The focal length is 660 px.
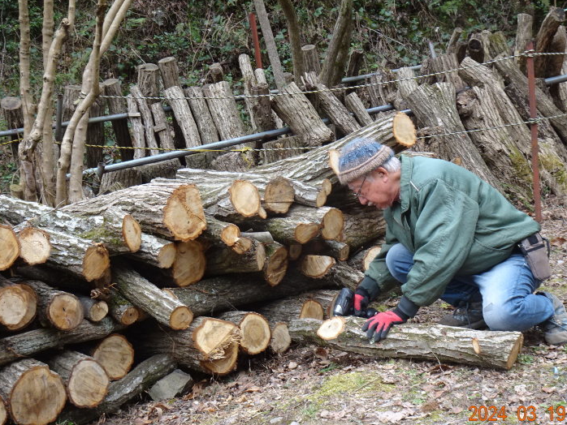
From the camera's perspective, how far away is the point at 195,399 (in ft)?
15.0

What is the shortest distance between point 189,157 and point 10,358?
12.2 ft

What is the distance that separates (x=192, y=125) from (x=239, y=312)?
11.1 feet

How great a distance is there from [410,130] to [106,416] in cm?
323

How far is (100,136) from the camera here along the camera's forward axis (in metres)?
7.66

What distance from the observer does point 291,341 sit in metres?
5.04

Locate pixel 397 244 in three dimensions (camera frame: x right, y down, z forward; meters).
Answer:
(0.81, 0.23, 4.74)

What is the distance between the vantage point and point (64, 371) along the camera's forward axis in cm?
429

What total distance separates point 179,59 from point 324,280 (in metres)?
9.56

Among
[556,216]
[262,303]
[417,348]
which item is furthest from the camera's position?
[556,216]

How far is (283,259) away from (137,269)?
3.61 ft

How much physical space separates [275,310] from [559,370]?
7.15 feet

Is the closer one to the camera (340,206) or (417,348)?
(417,348)

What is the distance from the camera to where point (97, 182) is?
790cm

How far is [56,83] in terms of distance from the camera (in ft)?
41.4

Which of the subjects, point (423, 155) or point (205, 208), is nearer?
point (205, 208)

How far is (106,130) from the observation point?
1212 centimetres

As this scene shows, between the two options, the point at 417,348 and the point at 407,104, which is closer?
the point at 417,348

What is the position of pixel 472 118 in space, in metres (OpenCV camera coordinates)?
(2.21, -1.10, 7.78)

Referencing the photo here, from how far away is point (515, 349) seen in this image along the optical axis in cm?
390

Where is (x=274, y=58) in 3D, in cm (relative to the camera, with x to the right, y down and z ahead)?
(-14, -235, 1013)

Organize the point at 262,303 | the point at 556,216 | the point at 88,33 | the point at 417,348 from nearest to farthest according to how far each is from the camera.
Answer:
the point at 417,348
the point at 262,303
the point at 556,216
the point at 88,33

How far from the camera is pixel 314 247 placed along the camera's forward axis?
5.40 metres
